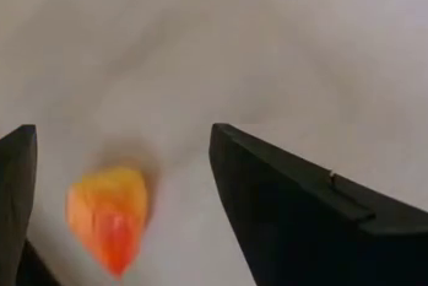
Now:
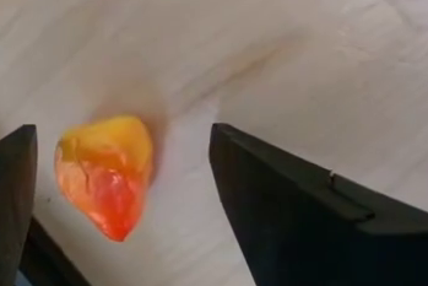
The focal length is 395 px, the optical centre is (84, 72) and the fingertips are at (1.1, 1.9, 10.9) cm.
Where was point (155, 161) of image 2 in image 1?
[150, 208]
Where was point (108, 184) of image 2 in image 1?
[110, 225]
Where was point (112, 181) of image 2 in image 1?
[113, 222]
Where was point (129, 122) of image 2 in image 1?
[129, 172]
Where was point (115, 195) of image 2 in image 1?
[116, 235]
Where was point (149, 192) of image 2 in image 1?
[144, 234]
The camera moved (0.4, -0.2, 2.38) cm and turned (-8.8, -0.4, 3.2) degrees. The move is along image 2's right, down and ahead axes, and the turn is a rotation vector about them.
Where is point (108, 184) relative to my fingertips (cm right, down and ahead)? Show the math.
Same point in image 1: (110, 225)
Lens distortion: small
Corrected for the turn = (110, 225) rotated by (8.8, 0.4, -3.2) degrees = (118, 157)
Parallax in y = 157 - 184 = -27 px
Pixels from centre = 157 - 72 = 85 px
Depth = (focal length * move down - pixels from centre * move ahead) / parallax = (395 * (-0.2) - 85 * 2.38) / (-27) = (-79 - 202.3) / (-27) = -281.3 / (-27) = 10.4 cm
Right of the camera = (x - centre x) * depth / focal length = (108 - 84) * 10.4 / 395 = 0.6 cm
Down from the camera = (y - centre y) * depth / focal length = (184 - 72) * 10.4 / 395 = 2.9 cm
From the fingertips = (right, down, depth) - fingertips = (0.6, 2.9, 10.4) - (1.1, 1.9, 10.9) = (-0.5, 1.0, -0.5) cm
Between the fingers? yes
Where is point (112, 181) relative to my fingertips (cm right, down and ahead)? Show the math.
Same point in image 1: (113, 222)
Lens distortion: small
Corrected for the turn = (113, 222) rotated by (8.8, 0.4, -3.2) degrees = (121, 154)
Parallax in y = 154 - 181 = -27 px
Pixels from centre = 154 - 72 = 82 px
Depth = (focal length * move down - pixels from centre * move ahead) / parallax = (395 * (-0.2) - 82 * 2.38) / (-27) = (-79 - 195.16) / (-27) = -274.16 / (-27) = 10.2 cm
Right of the camera = (x - centre x) * depth / focal length = (112 - 84) * 10.2 / 395 = 0.7 cm
Down from the camera = (y - centre y) * depth / focal length = (181 - 72) * 10.2 / 395 = 2.8 cm
From the fingertips = (right, down, depth) - fingertips = (0.7, 2.8, 10.2) - (1.1, 1.9, 10.9) = (-0.4, 0.9, -0.7) cm
Between the fingers? yes
